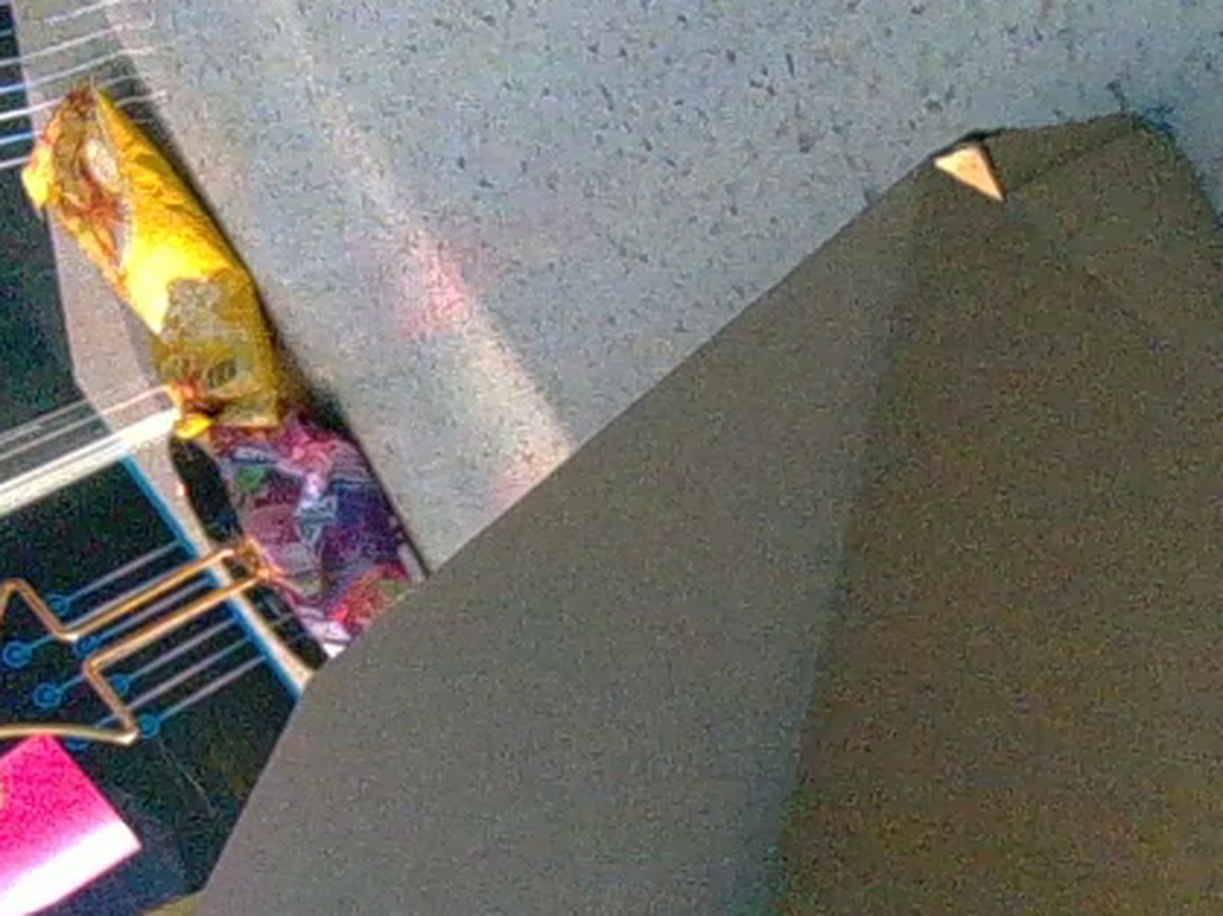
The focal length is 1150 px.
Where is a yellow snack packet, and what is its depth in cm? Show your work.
Position in the image: (97, 173)
Endpoints: (59, 109), (260, 427)
Size in pixels = √((260 - 59)² + (427 - 109)²) = 376 px
True size ≈ 14.6 cm
Distance from the camera = focal length · true size / size in pixels = 1150 · 14.6 / 376 = 44.7 cm
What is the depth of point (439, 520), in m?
0.457
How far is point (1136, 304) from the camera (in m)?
0.152
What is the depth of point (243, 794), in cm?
85.5
